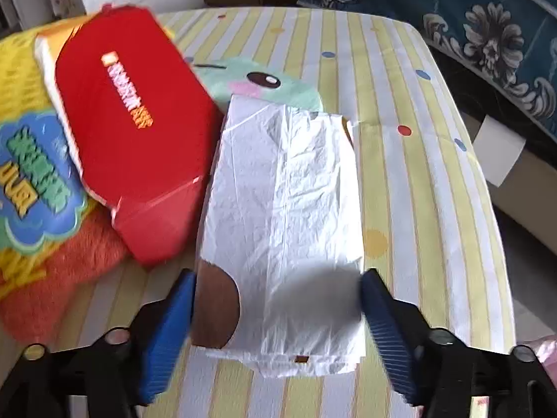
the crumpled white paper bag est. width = 6cm.
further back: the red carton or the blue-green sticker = The red carton.
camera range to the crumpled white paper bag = 11cm.
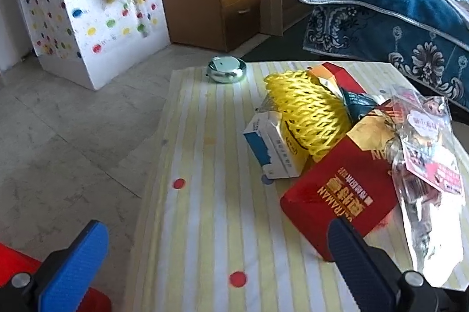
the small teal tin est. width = 7cm.
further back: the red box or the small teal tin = The small teal tin.
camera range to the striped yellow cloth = 27cm.
